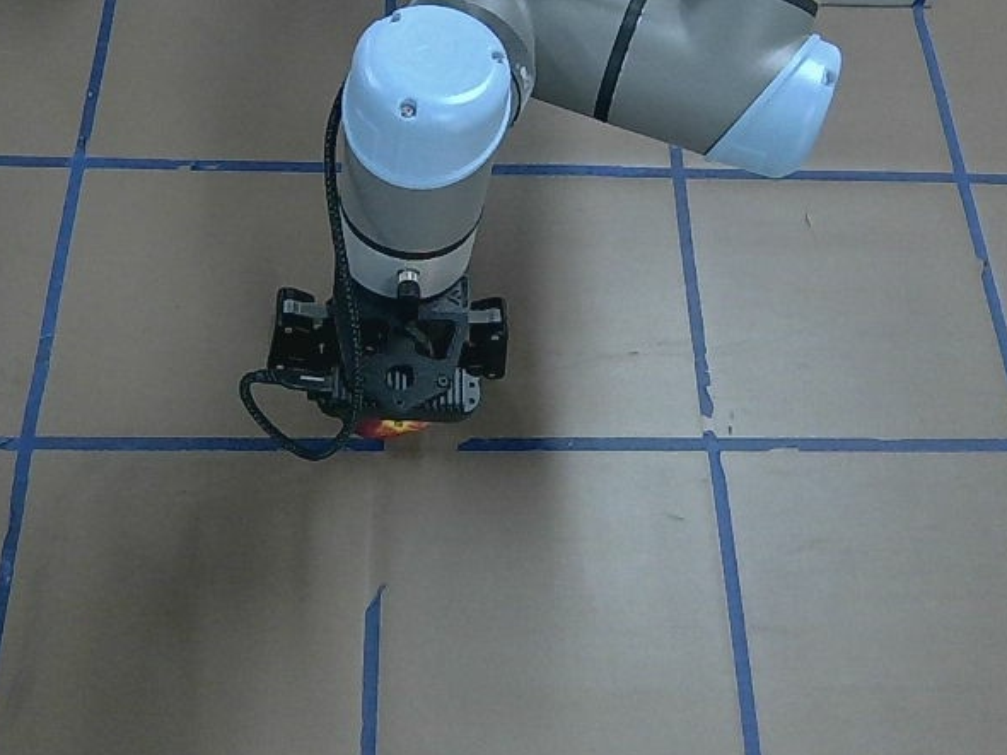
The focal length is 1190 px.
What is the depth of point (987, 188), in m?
0.988
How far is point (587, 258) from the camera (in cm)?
94.1
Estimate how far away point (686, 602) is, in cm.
80.5
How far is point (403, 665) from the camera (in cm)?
77.5
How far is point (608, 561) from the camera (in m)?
0.819
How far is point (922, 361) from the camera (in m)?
0.904
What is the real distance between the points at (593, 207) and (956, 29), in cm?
39.7
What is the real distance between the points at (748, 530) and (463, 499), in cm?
20.1
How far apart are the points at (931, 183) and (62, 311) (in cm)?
70.3
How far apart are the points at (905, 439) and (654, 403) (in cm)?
18.5
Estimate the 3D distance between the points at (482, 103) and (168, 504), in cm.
43.9
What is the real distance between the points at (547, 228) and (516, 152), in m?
0.076
